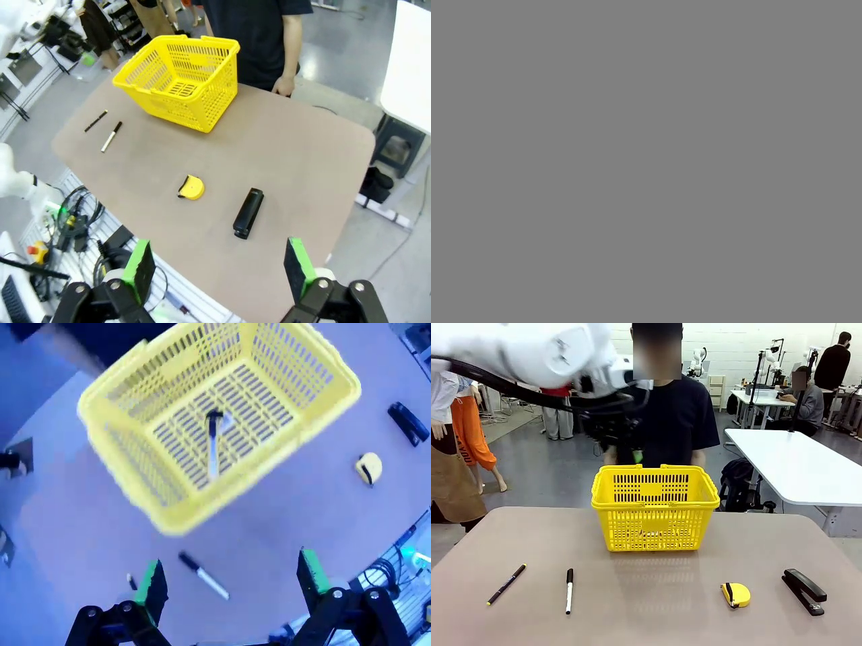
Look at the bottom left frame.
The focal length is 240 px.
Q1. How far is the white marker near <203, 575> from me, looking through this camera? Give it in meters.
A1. Somewhere near 0.478 meters.

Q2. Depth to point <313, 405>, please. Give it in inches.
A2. The depth is 15.7 inches.

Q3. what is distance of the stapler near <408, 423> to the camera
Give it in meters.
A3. Its depth is about 0.419 meters.

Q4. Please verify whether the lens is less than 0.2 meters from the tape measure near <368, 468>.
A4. no

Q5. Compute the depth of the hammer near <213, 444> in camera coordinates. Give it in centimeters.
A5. I'd estimate 47.2 centimeters.

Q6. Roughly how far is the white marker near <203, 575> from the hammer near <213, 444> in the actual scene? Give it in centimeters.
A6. Straight line: 26.6 centimeters.

